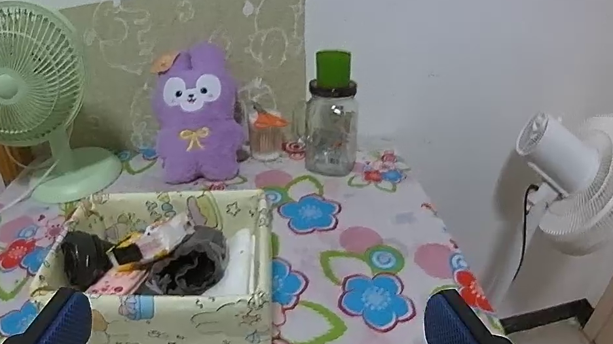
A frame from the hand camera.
Input: To slide the green desk fan seen at (14,64) away from the centre of the photo, which side of it should I push, left or right?
Output: Right.
Input: Which way should a wrist camera swing, left or right, to re-center its view from the green desk fan seen at (14,64) to the purple plush bunny seen at (200,135)?
Output: Right.
Input: Starting a slow upward pan at the bottom of the picture, which would a viewer see before the other: the green desk fan seen at (14,64) or the purple plush bunny seen at (200,135)?
Output: The purple plush bunny.
